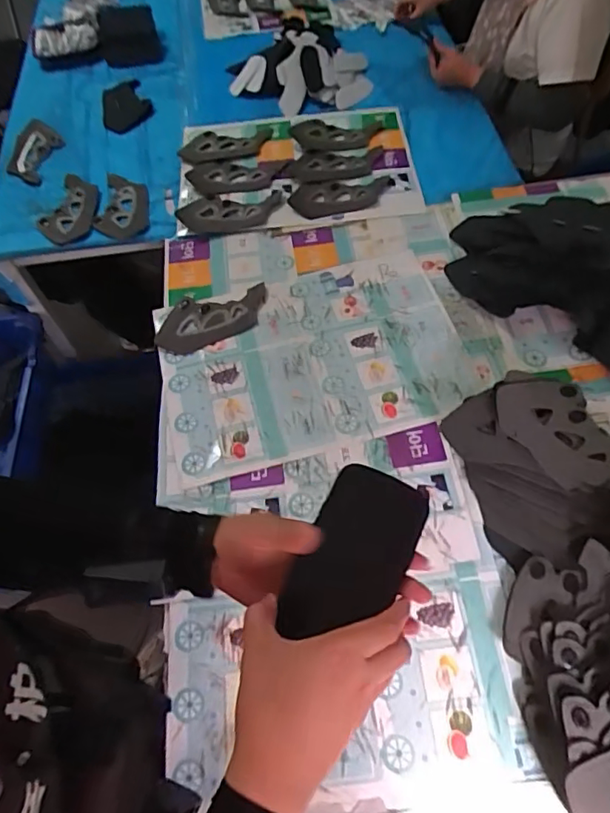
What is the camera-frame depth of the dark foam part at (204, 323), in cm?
104.4
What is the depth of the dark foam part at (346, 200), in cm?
118.3
